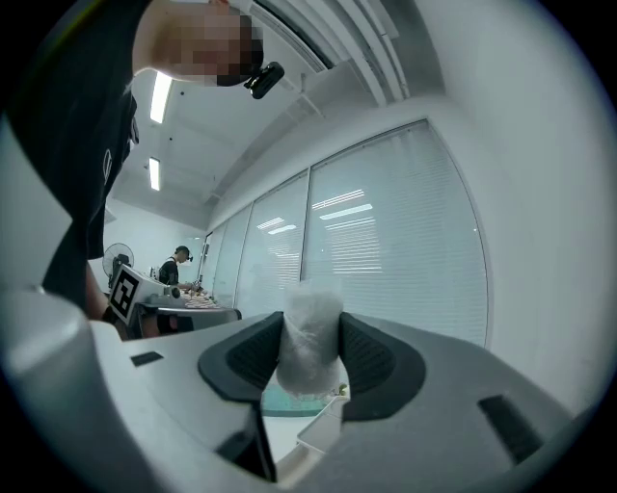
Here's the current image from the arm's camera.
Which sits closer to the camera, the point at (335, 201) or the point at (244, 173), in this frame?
The point at (335, 201)
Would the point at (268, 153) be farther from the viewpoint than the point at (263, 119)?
Yes
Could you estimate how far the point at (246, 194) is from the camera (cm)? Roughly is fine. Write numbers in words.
Two hundred thirty-three centimetres
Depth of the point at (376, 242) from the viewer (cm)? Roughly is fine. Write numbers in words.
Seventy-eight centimetres
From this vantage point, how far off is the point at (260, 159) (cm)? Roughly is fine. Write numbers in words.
Two hundred forty-two centimetres
